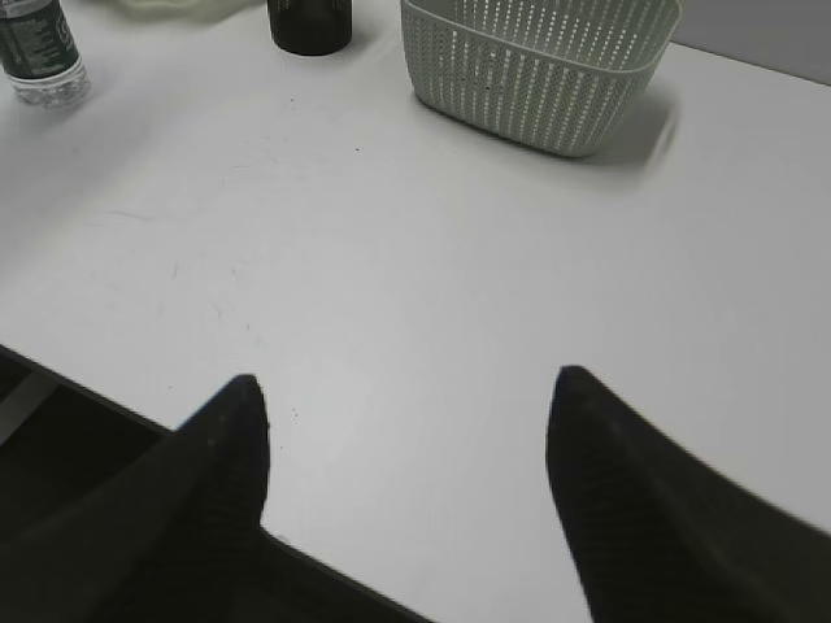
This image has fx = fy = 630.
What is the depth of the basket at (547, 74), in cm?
50.3
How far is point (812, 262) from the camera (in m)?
0.46
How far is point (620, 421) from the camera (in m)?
0.10
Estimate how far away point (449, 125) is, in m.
0.54
